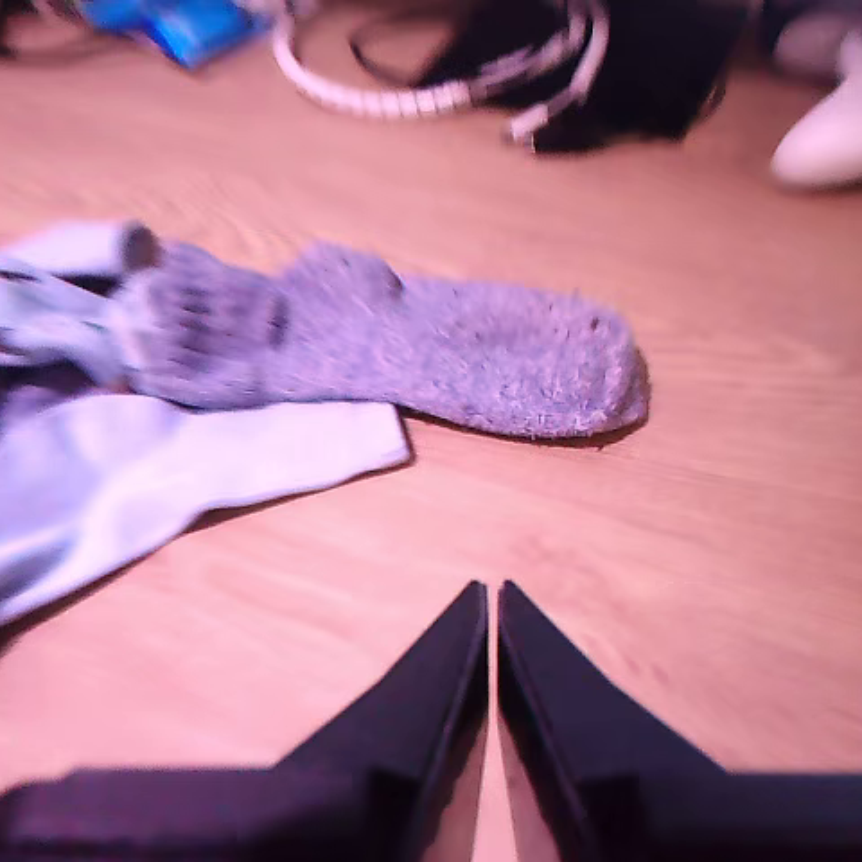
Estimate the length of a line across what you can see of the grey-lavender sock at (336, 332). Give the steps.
Actual size ≈ 22.4 cm
Endpoints: (130, 313), (639, 360)
Size in pixels = sqrt((639 - 130)^2 + (360 - 313)^2) = 511 px
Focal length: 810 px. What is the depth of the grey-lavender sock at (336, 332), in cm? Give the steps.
Distance = focal length * actual size / size in pixels = 810 * 22.4 / 511 = 35.5 cm
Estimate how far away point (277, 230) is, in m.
0.450
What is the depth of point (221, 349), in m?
0.367
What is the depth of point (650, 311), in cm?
39.2
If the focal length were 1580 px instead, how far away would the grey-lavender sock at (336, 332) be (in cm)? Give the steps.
Distance = focal length * actual size / size in pixels = 1580 * 22.4 / 511 = 69.3 cm
